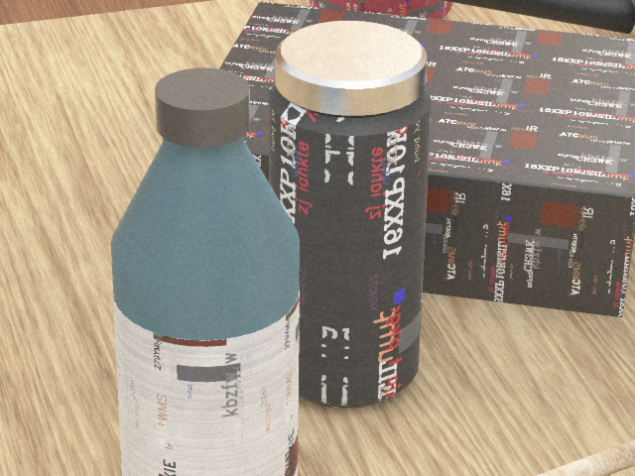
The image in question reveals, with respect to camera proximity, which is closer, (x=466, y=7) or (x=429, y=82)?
(x=429, y=82)

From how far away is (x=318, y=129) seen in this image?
70.4cm

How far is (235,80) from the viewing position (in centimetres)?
60.9

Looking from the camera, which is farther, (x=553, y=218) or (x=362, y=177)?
(x=553, y=218)

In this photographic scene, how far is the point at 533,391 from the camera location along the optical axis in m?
0.784

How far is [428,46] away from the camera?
92.4cm

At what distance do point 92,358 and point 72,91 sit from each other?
0.251 meters

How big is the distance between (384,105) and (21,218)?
26.0 centimetres

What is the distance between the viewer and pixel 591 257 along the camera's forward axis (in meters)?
0.819

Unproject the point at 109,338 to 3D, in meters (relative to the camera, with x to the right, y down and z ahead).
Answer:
(-0.088, 0.043, 0.813)

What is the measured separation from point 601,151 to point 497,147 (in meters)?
0.045

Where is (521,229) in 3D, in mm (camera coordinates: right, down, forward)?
(87, -4, 820)

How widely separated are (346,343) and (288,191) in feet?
0.220

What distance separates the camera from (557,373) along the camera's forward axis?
0.795 m

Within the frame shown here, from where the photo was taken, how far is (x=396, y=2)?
1.061 meters

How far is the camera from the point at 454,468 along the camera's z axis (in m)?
0.739

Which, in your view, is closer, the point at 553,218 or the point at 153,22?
the point at 553,218
